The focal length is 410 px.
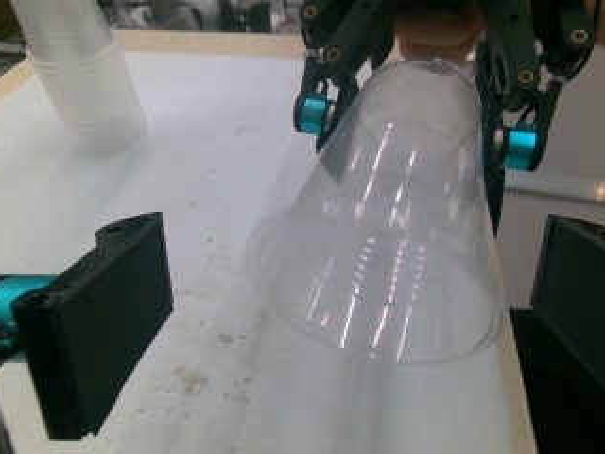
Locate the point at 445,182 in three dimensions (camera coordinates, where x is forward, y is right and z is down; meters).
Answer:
(0.139, 0.049, -0.015)

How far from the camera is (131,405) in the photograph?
0.227m

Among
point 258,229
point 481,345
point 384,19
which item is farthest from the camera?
point 258,229

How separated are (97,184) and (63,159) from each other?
0.190 feet

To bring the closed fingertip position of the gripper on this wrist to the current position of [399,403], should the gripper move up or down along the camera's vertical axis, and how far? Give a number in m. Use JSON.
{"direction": "down", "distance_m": 0.089}

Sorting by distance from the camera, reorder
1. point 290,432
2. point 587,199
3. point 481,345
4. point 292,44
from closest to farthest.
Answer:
point 290,432 < point 481,345 < point 292,44 < point 587,199

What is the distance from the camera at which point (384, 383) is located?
0.230 m

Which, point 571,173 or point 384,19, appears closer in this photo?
point 384,19

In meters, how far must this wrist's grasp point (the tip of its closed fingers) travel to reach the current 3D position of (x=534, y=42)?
0.105

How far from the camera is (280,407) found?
8.78 inches

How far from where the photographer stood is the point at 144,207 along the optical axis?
0.335m

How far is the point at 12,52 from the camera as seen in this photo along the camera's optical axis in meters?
2.089

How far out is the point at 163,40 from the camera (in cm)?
57.3

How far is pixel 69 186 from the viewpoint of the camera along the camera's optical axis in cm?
35.6

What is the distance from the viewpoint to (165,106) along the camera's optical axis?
441mm

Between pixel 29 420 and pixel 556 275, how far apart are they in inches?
10.28

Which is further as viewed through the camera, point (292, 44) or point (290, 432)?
point (292, 44)

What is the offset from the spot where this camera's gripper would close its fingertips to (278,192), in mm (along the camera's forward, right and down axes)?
(230, -32, -37)

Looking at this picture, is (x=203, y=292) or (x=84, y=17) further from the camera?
(x=84, y=17)

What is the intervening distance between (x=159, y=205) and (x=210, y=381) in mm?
160

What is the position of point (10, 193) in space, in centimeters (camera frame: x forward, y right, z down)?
(35.2, -24.7, -2.8)

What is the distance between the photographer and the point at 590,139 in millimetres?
1441

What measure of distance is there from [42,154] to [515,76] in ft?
1.327

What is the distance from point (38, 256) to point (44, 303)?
0.285 metres

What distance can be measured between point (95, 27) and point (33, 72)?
314 mm

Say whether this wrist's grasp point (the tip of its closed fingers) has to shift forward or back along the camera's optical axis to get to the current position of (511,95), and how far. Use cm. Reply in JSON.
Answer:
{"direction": "forward", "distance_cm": 2.9}

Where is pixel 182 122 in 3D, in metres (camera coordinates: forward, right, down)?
(0.420, -0.122, -0.107)
